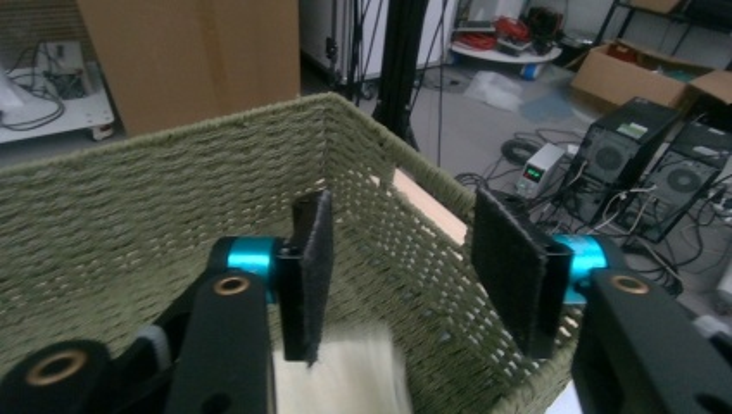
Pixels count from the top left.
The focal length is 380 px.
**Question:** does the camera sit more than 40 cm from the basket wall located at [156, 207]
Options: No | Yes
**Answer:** No

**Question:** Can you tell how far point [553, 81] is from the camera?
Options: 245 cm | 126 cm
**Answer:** 245 cm

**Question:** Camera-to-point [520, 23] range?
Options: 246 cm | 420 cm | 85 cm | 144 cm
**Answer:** 246 cm

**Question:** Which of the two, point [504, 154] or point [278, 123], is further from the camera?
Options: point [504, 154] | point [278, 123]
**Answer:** point [504, 154]

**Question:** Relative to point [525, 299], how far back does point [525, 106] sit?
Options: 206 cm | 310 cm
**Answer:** 206 cm

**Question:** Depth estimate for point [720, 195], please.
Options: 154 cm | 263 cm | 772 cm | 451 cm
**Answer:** 154 cm

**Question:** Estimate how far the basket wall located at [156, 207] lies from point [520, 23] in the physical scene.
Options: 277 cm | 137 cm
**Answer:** 277 cm

